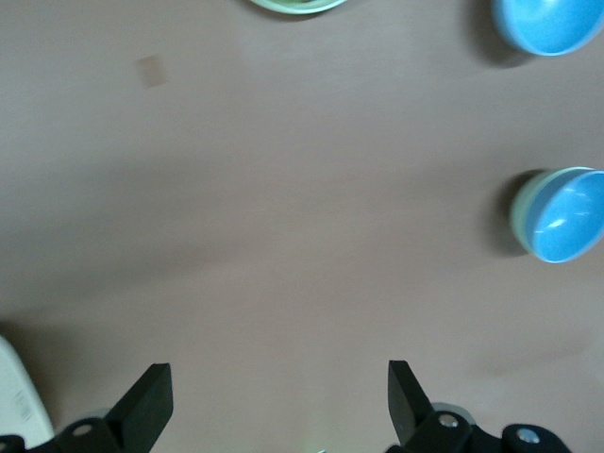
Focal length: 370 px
Checking the point at column 362, row 183 against the point at column 126, row 51, the one with less depth is the point at column 126, row 51.
Taking depth into account, the pale mint-green bowl at pixel column 522, row 213 and the point at column 26, row 368 are 71 centimeters apart.
The 3D distance between the point at column 281, row 325 and the point at column 362, row 183 comes to 24 centimeters.
The pale mint-green bowl at pixel column 522, row 213 has a depth from the camera of 49 centimeters.
Along the camera's viewing axis, the point at column 281, row 325 is 54 centimeters out.
From the point at column 192, row 301 to the point at column 134, row 378 it is 15 centimeters.
The direct distance between the point at column 126, row 51 and the point at column 151, row 440 works out to 40 centimeters.
